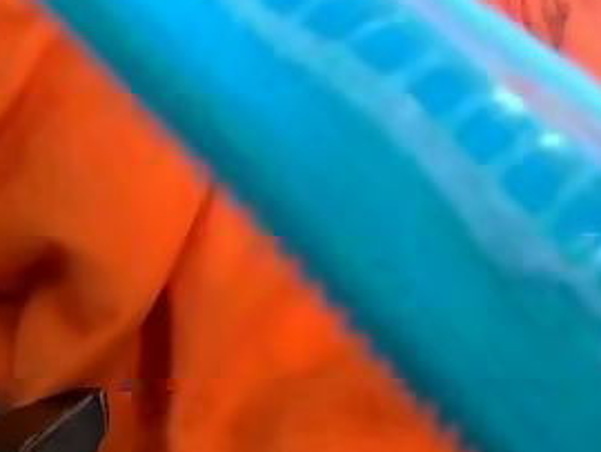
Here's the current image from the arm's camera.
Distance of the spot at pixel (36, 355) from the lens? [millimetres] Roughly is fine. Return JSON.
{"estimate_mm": 97}
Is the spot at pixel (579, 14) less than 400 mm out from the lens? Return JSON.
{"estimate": true}
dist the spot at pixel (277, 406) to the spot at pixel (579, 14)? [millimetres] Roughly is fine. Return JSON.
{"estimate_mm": 127}
